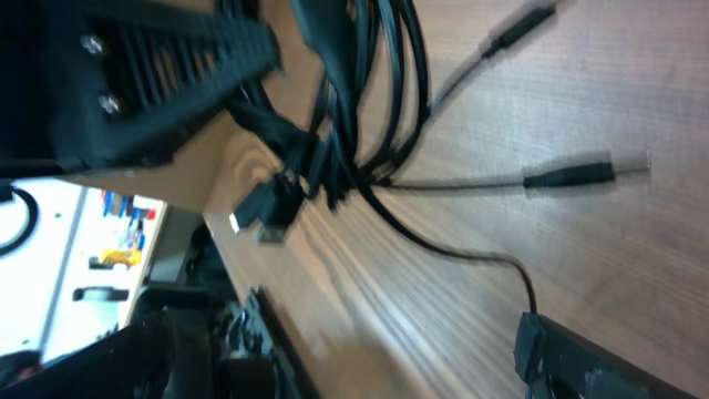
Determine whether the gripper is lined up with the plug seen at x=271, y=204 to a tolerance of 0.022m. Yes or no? No
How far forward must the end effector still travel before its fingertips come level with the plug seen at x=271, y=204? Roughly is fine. 0.05m
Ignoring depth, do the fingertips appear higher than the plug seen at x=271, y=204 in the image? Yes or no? No
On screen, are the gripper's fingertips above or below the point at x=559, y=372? Above
